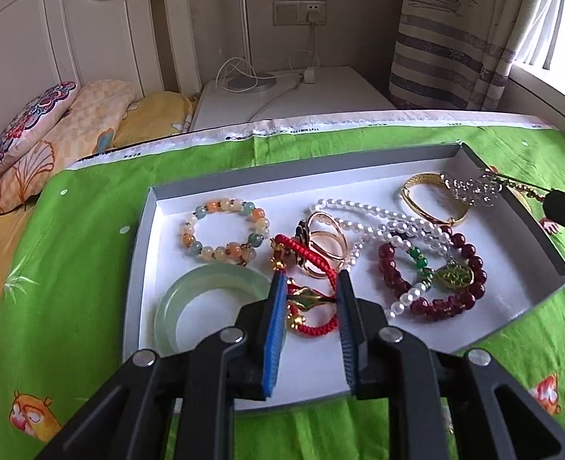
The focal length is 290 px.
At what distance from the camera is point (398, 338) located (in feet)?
0.251

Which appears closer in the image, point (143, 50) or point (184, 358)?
point (184, 358)

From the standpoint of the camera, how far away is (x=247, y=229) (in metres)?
0.221

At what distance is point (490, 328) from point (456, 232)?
0.279 feet

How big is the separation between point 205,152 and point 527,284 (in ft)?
1.074

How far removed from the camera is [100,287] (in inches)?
7.59

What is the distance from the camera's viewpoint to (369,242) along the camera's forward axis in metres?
0.200

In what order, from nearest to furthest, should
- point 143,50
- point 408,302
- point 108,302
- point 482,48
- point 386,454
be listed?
point 386,454 < point 408,302 < point 108,302 < point 482,48 < point 143,50

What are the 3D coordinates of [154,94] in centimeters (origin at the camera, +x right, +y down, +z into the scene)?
(-42.5, -42.2, 80.4)

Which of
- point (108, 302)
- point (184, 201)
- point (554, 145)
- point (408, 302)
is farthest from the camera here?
point (554, 145)

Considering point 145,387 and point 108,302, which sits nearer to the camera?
point 145,387

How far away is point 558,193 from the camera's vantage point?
108mm

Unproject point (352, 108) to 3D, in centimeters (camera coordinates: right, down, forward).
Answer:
(16.9, -29.9, 66.1)

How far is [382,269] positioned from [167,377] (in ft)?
0.486

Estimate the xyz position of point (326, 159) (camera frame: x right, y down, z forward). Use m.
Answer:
(0.035, -0.057, 0.230)

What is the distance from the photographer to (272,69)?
878 mm

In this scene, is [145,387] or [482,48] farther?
[482,48]

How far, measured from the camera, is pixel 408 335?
0.077 meters

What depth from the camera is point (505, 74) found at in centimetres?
39.3

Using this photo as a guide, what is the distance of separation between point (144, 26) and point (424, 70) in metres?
0.839

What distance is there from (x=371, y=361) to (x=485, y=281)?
5.65 inches

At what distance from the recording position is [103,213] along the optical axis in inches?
9.71

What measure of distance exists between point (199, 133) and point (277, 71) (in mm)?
689
